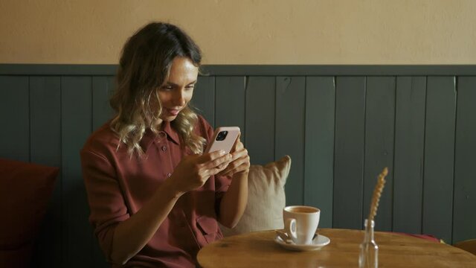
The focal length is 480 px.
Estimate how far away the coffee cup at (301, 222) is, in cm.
110.4
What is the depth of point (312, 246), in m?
1.099
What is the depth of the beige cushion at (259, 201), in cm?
179.4
